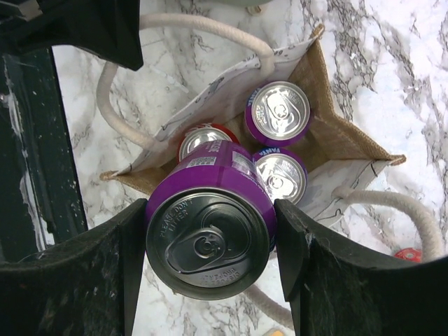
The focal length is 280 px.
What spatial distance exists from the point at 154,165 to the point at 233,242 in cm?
21.7

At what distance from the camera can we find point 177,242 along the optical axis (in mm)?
117

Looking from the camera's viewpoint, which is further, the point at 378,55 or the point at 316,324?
the point at 378,55

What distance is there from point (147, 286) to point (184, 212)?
12.60 inches

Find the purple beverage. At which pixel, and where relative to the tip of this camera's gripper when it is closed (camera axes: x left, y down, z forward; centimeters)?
(208, 241), offset (0.0, 1.2, -3.4)

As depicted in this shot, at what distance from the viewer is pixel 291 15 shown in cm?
36.1

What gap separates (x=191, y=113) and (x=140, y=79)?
17.1cm

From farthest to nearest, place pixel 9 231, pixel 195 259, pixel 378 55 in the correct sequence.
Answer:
1. pixel 9 231
2. pixel 378 55
3. pixel 195 259

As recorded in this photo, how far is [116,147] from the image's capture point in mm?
377

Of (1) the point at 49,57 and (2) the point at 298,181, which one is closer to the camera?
(2) the point at 298,181

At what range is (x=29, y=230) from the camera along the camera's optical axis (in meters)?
0.383

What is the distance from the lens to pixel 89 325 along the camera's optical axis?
7.5 cm

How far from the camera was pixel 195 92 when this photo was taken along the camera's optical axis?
0.370 m

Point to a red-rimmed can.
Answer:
(199,140)

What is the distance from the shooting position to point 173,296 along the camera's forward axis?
1.260 feet

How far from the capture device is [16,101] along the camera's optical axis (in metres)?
0.376

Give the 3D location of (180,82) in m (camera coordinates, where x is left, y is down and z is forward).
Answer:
(0.061, -0.116, 0.370)

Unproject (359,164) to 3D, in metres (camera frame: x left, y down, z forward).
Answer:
(-0.124, -0.005, 0.254)

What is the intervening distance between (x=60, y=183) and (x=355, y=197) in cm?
37.2
